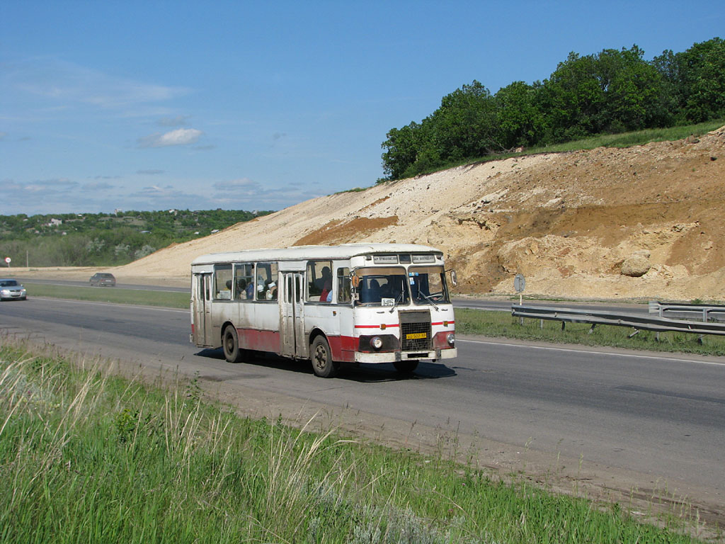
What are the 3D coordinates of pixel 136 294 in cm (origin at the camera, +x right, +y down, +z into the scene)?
(-1540, 152, 4991)

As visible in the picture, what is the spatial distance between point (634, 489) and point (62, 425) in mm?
5296

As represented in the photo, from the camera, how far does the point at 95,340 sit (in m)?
21.7

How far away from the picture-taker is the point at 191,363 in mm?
16688

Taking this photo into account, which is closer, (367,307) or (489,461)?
(489,461)

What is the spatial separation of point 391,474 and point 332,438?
1.85m

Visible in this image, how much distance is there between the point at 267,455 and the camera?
6613 millimetres

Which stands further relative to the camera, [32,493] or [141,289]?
[141,289]

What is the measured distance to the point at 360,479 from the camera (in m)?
6.12

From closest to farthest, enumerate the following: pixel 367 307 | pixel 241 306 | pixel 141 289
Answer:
pixel 367 307 < pixel 241 306 < pixel 141 289

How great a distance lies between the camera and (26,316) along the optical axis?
106 ft

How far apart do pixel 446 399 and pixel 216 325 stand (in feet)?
25.0

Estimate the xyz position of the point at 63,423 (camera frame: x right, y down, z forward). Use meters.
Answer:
(-2.70, 1.37, 6.61)

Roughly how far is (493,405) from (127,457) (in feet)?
21.4

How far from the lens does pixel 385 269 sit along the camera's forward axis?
13.6 metres

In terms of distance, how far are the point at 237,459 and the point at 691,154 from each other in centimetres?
4899

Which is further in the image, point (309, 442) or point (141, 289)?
point (141, 289)

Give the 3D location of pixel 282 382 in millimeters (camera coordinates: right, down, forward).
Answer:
(-1511, 2083, 13734)

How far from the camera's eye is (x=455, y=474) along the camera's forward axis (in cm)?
679

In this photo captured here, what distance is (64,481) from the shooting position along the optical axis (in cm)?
518

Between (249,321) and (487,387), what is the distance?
592 cm

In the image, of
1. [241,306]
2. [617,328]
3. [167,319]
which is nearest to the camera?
[241,306]

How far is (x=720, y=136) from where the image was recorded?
1922 inches
